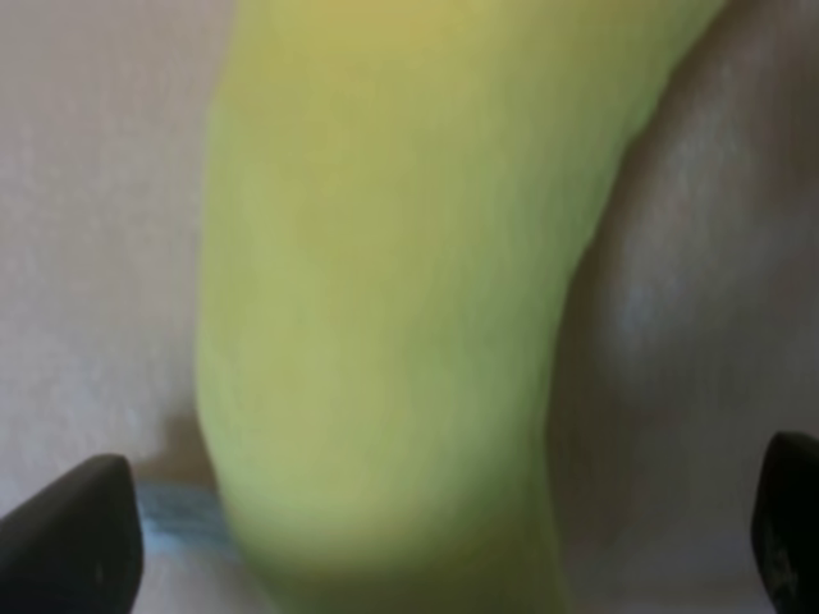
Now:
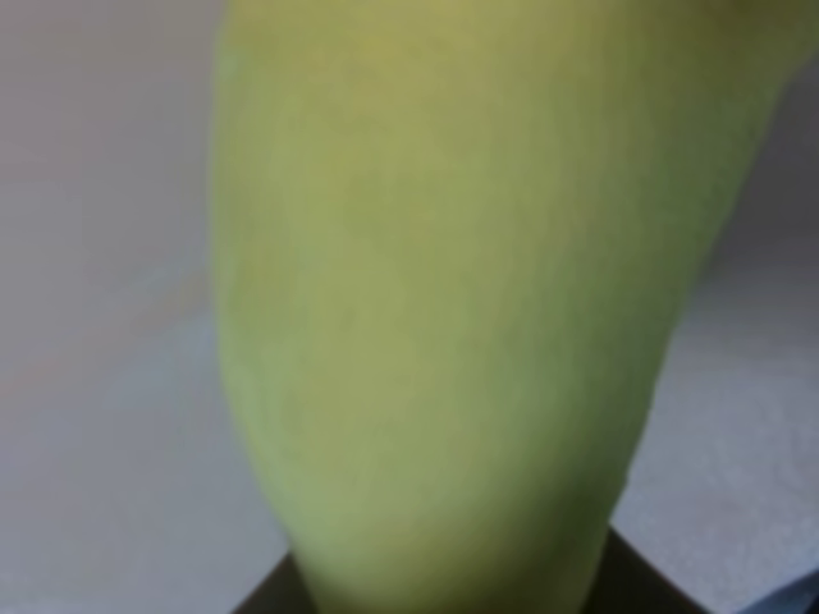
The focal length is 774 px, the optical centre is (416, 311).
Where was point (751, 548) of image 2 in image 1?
out of view
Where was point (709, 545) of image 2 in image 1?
out of view
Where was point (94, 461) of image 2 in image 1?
out of view
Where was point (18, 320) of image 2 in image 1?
out of view
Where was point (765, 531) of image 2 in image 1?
out of view
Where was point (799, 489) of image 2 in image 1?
out of view
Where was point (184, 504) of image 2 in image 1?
out of view
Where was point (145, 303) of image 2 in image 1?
out of view
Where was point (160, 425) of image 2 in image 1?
out of view
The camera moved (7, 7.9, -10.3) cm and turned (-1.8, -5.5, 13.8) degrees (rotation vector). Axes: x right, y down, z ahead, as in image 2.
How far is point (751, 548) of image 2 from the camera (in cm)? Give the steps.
Match in image 1: out of view, so can't triangulate
Depth ≈ 31.2 cm
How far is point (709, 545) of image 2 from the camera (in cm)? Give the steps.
Match in image 1: out of view, so can't triangulate
Depth ≈ 31.1 cm
